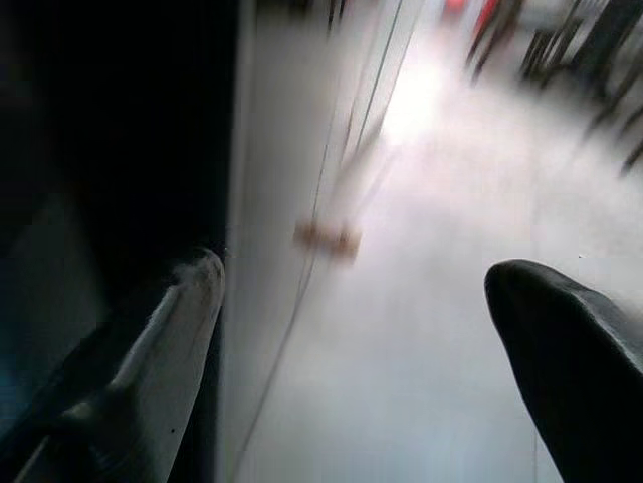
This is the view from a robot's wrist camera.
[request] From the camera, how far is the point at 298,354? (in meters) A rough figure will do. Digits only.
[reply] 0.88
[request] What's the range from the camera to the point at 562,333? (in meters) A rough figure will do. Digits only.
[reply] 0.07
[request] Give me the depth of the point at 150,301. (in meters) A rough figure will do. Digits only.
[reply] 0.07
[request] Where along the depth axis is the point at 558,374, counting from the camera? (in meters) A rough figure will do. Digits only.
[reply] 0.08
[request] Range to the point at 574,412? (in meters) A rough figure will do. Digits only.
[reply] 0.07
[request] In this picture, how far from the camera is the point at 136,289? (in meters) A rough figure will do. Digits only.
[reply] 0.07
